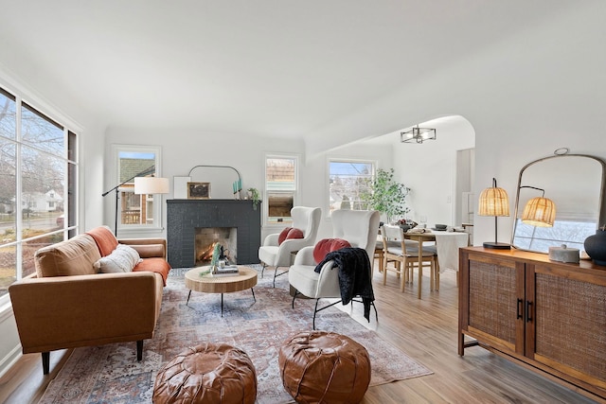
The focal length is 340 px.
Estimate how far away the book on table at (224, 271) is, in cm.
368.8
